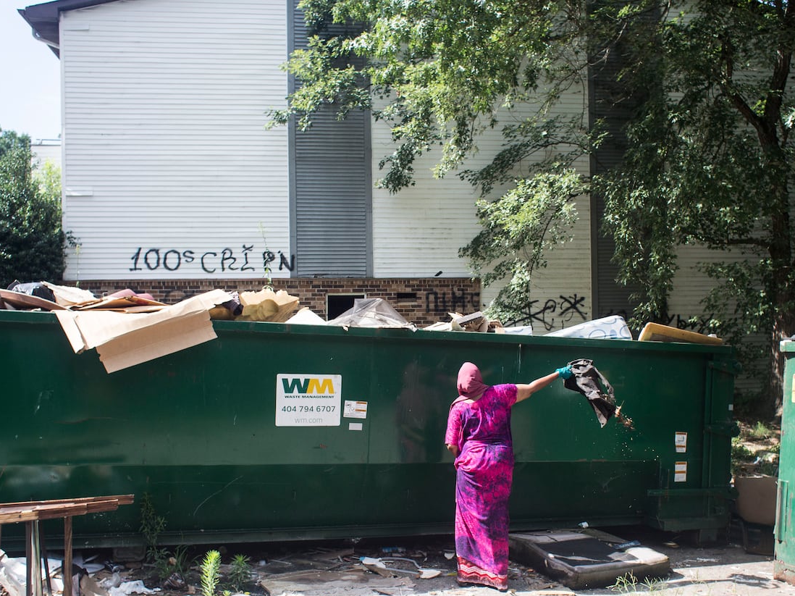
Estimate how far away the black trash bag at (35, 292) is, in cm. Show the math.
Endpoints: (8, 287), (56, 300)
True span ≈ 33.8 cm
Span in pixels = √((56 - 8)² + (300 - 287)²) = 50 px
Focal length ≈ 740 px
Distance = focal length · true span / span in pixels = 740 · 33.8 / 50 = 500.2 cm
